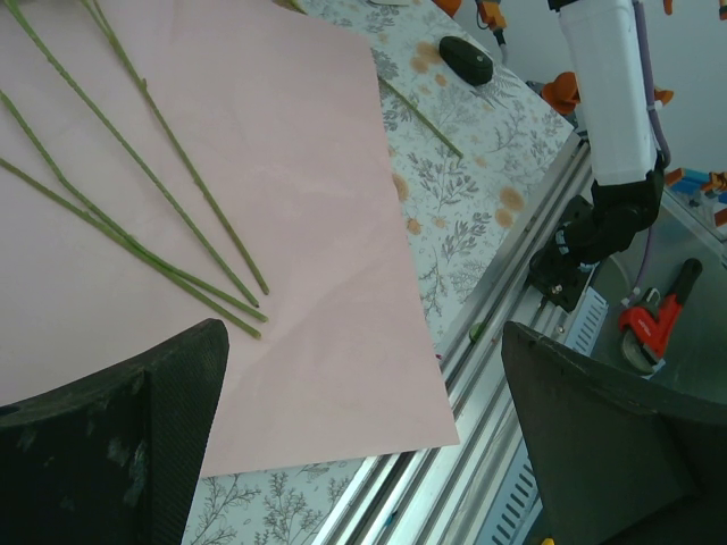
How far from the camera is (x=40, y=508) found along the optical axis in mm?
66

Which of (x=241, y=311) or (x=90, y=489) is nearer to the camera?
(x=90, y=489)

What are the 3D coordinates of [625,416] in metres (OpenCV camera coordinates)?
(0.047, 0.025, 0.077)

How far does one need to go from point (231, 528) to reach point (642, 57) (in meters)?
0.555

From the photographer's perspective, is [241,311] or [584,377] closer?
[584,377]

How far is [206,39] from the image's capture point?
517mm

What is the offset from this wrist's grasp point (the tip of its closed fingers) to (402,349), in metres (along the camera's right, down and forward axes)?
(0.042, 0.057, 0.296)

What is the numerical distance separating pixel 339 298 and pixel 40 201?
274 millimetres

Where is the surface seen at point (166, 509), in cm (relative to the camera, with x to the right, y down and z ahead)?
(-4.6, 5.6, 10.5)

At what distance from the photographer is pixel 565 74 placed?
762 millimetres

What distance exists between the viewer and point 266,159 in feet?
1.571

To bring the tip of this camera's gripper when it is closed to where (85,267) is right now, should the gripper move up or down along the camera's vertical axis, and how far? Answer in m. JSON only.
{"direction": "up", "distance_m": 0.024}

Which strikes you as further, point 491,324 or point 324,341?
point 491,324

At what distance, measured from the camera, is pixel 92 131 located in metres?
0.417

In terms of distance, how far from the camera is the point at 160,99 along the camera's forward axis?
459 millimetres

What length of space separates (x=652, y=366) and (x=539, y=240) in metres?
0.206

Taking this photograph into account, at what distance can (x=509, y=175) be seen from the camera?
24.61 inches

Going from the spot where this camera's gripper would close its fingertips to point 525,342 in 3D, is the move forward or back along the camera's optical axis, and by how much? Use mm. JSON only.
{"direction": "back", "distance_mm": 23}

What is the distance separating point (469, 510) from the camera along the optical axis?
15.87 inches

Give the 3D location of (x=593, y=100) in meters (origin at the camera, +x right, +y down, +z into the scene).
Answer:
(0.237, -0.175, 0.447)

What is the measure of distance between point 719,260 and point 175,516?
0.900 meters

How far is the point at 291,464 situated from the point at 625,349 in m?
0.427

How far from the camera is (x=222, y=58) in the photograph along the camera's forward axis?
20.23 inches

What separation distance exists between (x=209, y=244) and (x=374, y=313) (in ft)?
0.566

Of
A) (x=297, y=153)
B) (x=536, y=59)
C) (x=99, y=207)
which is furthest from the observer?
(x=536, y=59)

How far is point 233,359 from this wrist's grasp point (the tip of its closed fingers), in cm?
26.2

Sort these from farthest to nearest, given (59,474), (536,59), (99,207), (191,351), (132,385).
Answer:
(536,59) > (99,207) > (191,351) > (132,385) > (59,474)
